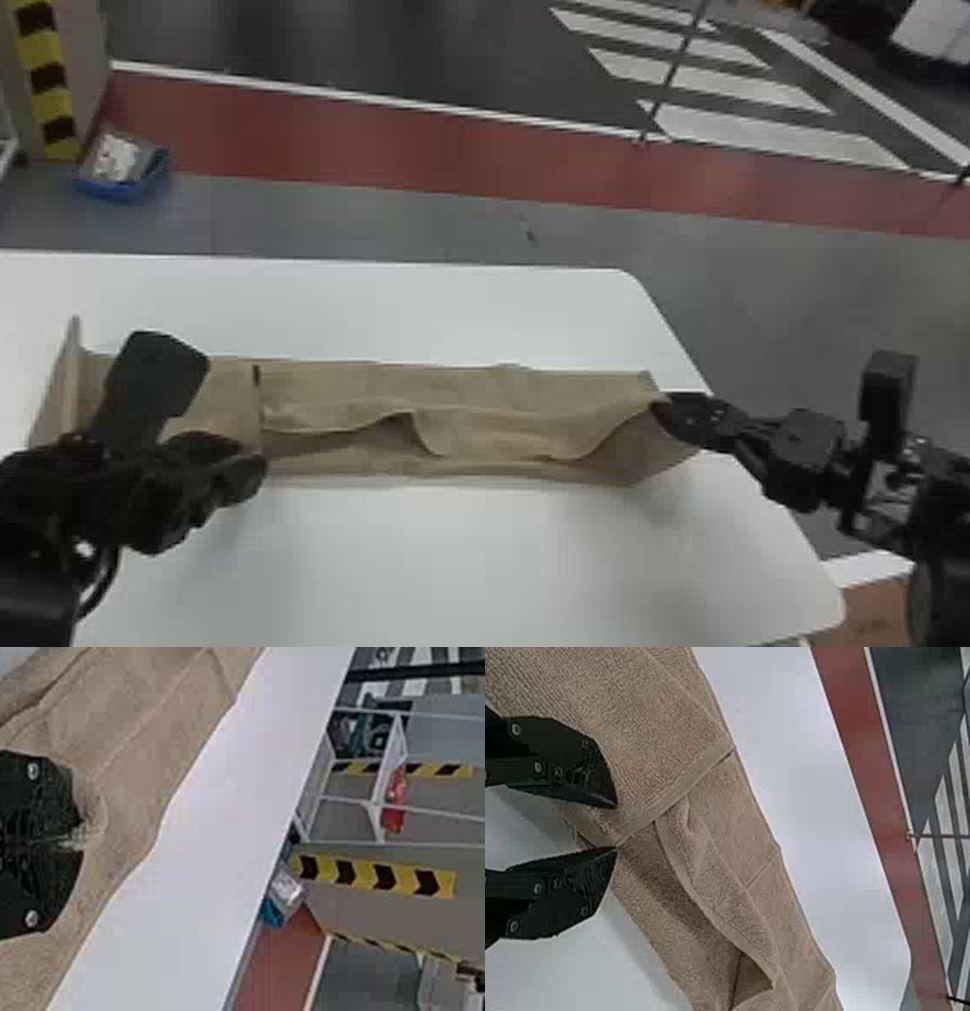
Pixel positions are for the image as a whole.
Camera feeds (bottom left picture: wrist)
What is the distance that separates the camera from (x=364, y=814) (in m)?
2.532

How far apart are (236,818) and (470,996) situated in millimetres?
7970

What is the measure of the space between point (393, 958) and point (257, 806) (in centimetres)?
472.5

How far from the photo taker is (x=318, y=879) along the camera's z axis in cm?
250.4

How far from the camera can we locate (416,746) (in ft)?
8.705

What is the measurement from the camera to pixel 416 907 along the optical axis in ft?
7.839

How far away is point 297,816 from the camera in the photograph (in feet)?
8.031

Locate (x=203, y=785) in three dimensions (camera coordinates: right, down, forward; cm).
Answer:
(-3.8, -4.3, 51.1)

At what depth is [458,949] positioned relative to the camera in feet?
8.569

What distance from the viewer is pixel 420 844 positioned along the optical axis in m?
2.225

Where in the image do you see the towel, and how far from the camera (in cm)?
(147, 713), 41.6 cm

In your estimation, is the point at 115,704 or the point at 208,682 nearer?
the point at 115,704

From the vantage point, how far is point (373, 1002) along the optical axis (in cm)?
438.7

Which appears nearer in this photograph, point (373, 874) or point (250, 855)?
point (250, 855)

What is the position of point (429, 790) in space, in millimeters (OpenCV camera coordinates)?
(935, -191, 2503)

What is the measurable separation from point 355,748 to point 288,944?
1.167 meters

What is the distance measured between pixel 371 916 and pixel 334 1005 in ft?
3.538
